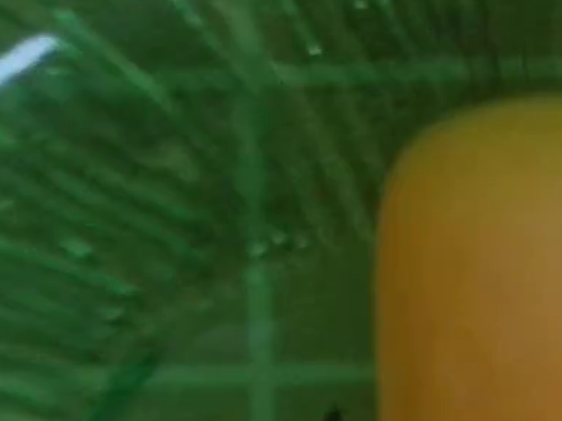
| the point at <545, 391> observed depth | 0.126 metres |
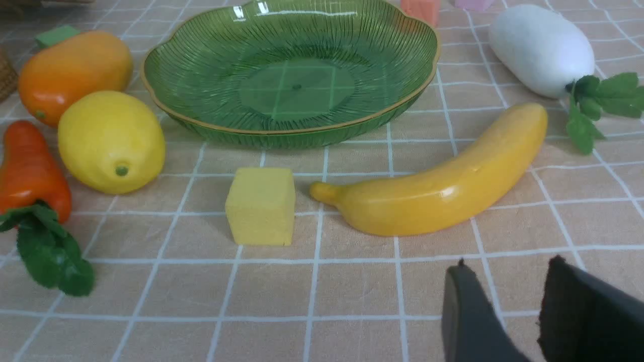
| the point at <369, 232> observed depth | 0.272 metres |
